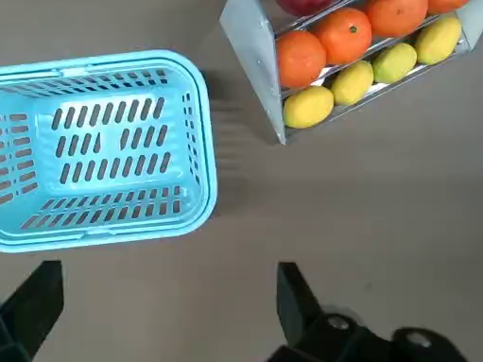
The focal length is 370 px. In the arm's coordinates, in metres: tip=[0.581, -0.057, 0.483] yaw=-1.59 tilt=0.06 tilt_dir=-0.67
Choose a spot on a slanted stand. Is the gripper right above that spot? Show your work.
Slanted stand: at (251, 45)
Going straight down, the gripper lands at: (182, 155)
Offset right in the picture ≈ 0.098 m
Offset up in the picture ≈ 0.162 m
Picture right, in the arm's axes = (cos(yaw), sin(yaw)) = (cos(-1.59), sin(-1.59)) = (-0.019, -1.000)
Picture up, in the arm's axes = (-sin(yaw), cos(yaw)) = (1.000, -0.019)
Move = offset right × picture right + offset up × picture up = 0.098 × (-0.019, -1.000) + 0.162 × (1.000, -0.019) = (0.160, -0.101) m
Goal = tip + move = (0.581, -0.057) + (0.160, -0.101) = (0.741, -0.158) m
Distance to move = √(0.160² + (-0.101)²) = 0.189 m
Lined up (within 0.02 m)? 0.189 ≥ 0.02, so no
